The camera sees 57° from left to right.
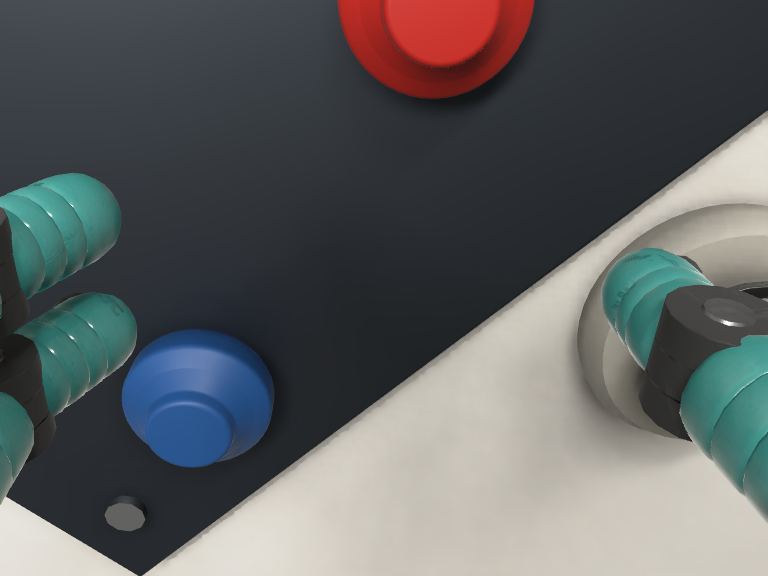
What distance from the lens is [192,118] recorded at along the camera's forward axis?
209 millimetres

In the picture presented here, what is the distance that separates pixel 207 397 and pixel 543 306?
0.417 ft

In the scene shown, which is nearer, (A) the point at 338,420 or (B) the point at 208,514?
(A) the point at 338,420

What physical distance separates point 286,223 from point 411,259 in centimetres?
4.3

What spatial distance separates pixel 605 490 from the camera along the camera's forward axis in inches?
12.37

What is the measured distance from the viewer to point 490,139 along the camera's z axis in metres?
0.215

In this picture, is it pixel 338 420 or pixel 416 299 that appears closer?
pixel 416 299

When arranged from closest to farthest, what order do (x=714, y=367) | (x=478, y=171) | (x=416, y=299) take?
1. (x=714, y=367)
2. (x=478, y=171)
3. (x=416, y=299)

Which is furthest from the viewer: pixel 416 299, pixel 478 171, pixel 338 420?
pixel 338 420

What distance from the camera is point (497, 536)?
0.326 m

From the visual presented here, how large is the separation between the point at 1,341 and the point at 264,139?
0.383 ft

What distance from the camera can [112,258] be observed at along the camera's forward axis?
231mm

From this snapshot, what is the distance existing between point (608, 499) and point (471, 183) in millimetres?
176

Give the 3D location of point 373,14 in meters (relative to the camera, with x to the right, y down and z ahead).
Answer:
(-0.003, -0.069, 0.177)

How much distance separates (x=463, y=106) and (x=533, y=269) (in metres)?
0.062

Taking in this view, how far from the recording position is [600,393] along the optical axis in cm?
27.3

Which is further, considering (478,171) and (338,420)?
(338,420)

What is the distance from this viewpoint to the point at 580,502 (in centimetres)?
31.7

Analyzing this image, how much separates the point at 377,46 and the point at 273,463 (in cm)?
16.7

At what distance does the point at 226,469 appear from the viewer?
277 mm

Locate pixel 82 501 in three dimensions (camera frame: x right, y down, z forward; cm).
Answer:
(-12.2, 8.6, 28.3)

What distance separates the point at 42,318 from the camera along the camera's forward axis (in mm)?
120

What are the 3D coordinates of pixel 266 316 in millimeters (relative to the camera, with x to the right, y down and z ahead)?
(-41, 10, 243)
